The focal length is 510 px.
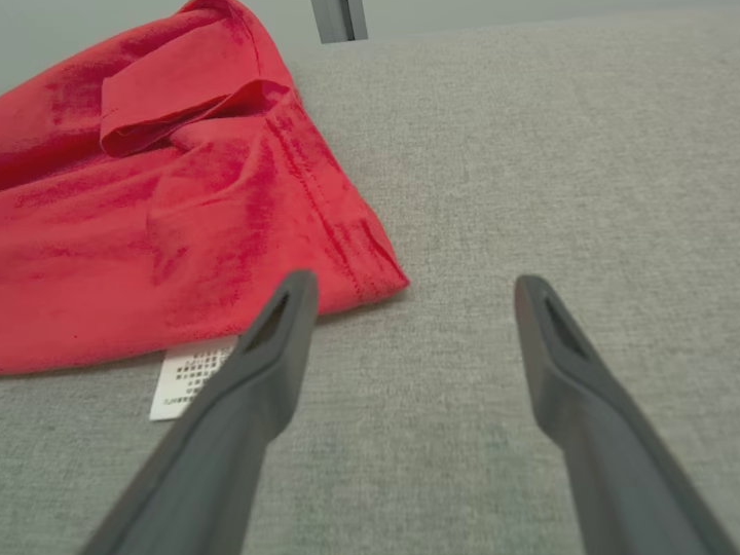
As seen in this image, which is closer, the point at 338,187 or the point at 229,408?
the point at 229,408

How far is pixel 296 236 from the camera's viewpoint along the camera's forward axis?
0.606ft

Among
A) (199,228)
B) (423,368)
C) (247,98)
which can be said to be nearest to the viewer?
(423,368)

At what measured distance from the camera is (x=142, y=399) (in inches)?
6.42

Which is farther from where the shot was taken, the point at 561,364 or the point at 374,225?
the point at 374,225

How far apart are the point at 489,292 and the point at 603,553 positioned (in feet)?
0.354

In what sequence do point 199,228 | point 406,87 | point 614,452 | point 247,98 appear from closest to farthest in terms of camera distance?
1. point 614,452
2. point 199,228
3. point 247,98
4. point 406,87

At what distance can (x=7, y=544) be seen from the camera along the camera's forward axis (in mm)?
142

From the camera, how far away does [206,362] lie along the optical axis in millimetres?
167

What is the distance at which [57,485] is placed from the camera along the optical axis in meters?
0.150

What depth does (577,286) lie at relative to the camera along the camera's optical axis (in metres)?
0.162

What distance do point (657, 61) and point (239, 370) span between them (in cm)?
29.3

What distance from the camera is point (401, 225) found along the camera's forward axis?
0.195 metres

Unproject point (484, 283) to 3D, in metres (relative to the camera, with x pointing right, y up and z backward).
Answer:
(0.039, -0.002, -0.169)

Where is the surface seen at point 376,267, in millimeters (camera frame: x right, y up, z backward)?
(2, 3, -163)

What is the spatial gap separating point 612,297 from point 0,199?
0.846ft

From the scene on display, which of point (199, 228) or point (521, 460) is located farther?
point (199, 228)

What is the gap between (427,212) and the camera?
19.8 cm

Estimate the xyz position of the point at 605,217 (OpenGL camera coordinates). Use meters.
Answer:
(0.089, 0.023, -0.181)

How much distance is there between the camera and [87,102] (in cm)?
26.3

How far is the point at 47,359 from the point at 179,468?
13.6 centimetres

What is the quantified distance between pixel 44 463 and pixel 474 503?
4.92 inches

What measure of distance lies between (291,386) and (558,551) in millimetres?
78
